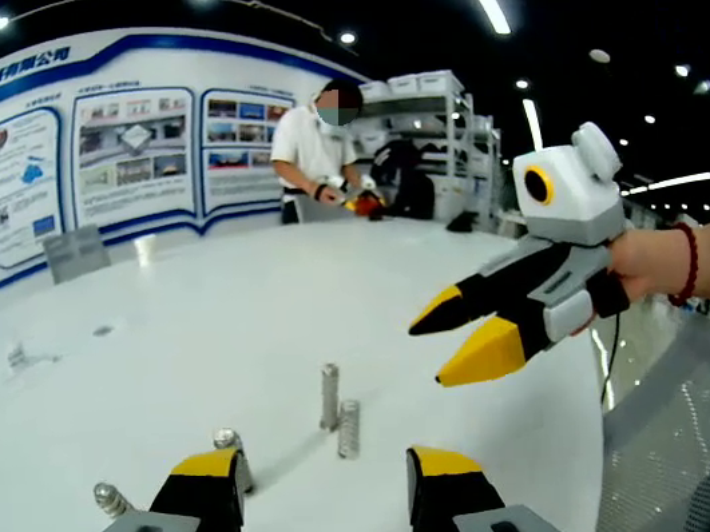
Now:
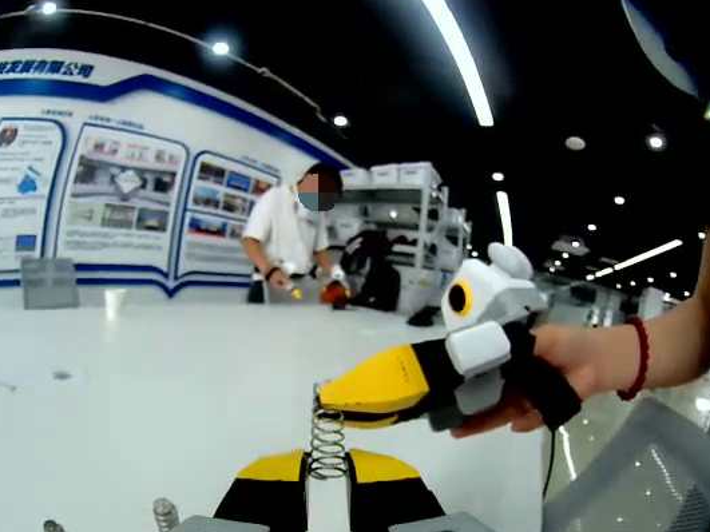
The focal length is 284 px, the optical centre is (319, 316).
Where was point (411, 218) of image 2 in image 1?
[436, 127]
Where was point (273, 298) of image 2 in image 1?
[307, 217]
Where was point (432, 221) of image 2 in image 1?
[459, 128]
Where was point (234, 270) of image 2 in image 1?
[263, 197]
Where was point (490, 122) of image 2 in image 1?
[506, 30]
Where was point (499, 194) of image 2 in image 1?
[525, 102]
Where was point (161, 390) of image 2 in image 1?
[205, 323]
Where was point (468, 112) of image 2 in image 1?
[482, 20]
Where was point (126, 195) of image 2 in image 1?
[137, 150]
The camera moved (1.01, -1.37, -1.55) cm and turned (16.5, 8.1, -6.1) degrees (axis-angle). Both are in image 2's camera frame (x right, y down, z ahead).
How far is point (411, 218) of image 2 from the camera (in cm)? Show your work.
Match in image 1: (436, 127)
Lens distortion: too large to triangulate
Depth ≈ 363.9 cm
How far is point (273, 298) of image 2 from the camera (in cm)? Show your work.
Match in image 1: (307, 217)
Lens distortion: small
Without the rotation = (307, 217) rotated by (-16.5, -8.1, 6.1) degrees = (274, 299)
Disparity in x = 274 - 273 = 1 px, too small to triangulate
Depth ≈ 150.3 cm
